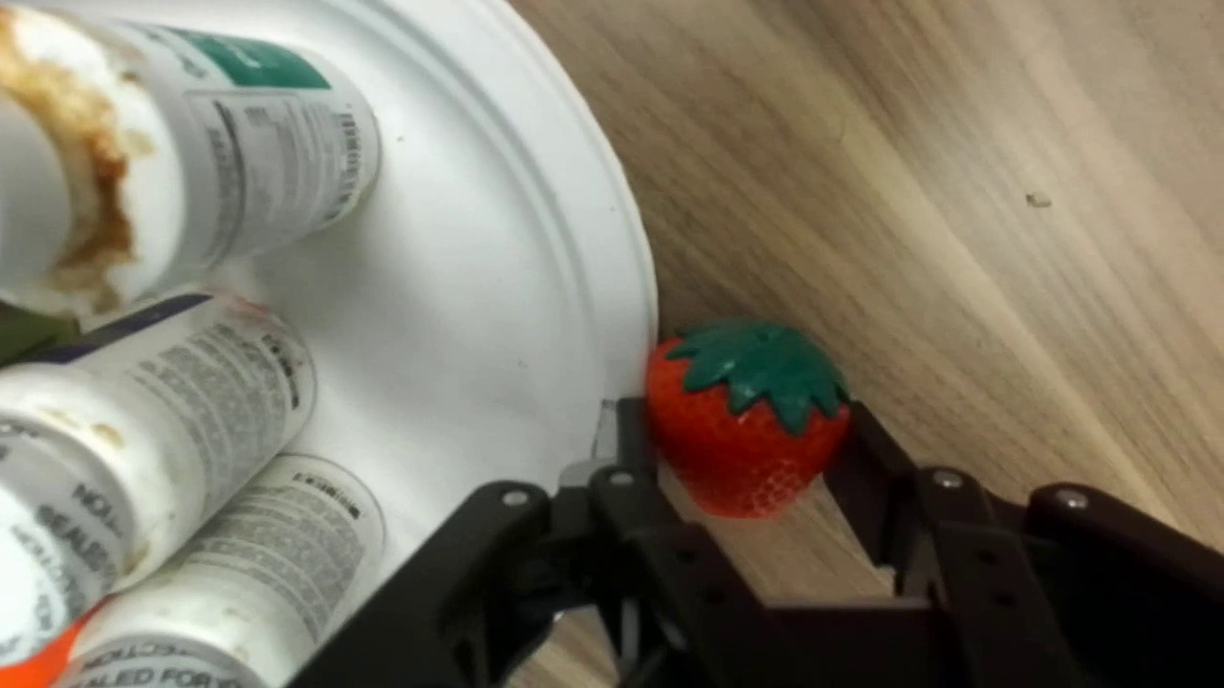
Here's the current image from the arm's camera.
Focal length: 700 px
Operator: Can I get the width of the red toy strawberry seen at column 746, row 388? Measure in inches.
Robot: Around 1.7 inches
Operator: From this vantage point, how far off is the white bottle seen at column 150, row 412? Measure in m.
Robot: Around 0.127 meters
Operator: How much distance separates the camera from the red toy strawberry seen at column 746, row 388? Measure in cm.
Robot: Around 14.6 centimeters
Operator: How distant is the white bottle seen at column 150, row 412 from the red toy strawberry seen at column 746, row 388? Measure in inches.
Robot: Around 4.4 inches
